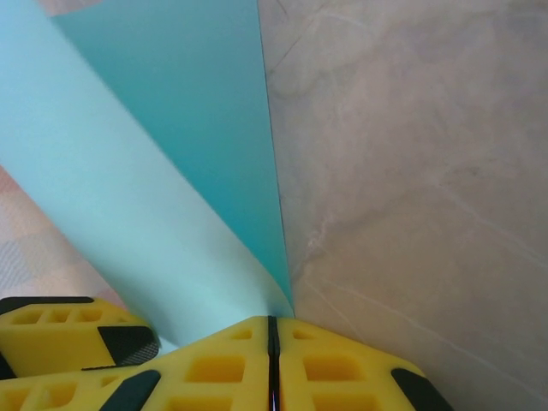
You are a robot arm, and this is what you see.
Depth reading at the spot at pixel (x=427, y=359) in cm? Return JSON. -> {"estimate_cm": 6.6}
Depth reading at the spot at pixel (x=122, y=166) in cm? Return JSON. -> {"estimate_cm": 11.8}
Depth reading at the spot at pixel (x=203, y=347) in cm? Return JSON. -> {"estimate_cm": 7.2}
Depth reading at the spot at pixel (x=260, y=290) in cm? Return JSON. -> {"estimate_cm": 9.0}
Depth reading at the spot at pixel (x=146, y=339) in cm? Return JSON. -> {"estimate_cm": 14.6}
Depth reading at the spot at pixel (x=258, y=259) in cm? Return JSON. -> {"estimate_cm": 8.6}
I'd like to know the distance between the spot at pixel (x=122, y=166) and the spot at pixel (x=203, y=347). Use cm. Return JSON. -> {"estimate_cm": 7.4}
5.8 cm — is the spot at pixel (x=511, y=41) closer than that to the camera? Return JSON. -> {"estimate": true}
